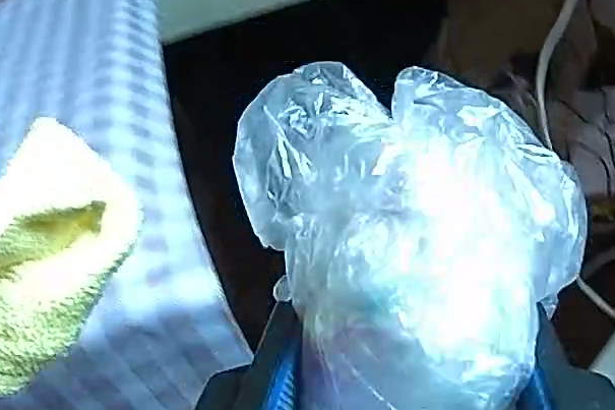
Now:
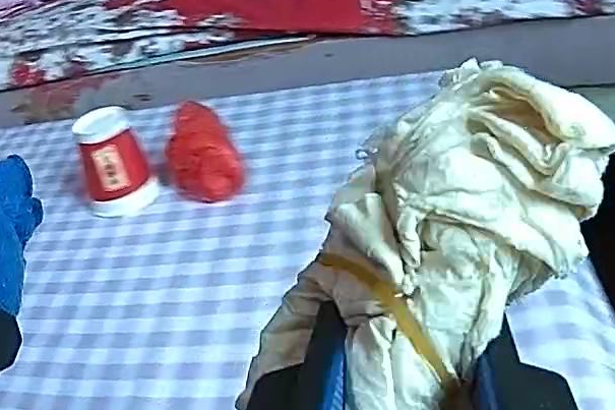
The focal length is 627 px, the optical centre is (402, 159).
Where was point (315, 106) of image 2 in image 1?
out of view
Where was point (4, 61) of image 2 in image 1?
out of view
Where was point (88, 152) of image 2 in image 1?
out of view
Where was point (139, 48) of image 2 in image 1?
out of view
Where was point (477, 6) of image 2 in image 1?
out of view
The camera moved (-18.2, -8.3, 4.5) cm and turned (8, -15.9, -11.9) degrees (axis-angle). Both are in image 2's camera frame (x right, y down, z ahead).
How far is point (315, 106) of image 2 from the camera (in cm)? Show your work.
In image 1: out of view, so can't triangulate
Estimated depth ≈ 64.7 cm
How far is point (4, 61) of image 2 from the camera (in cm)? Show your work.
In image 1: out of view, so can't triangulate
Estimated depth ≈ 73.8 cm
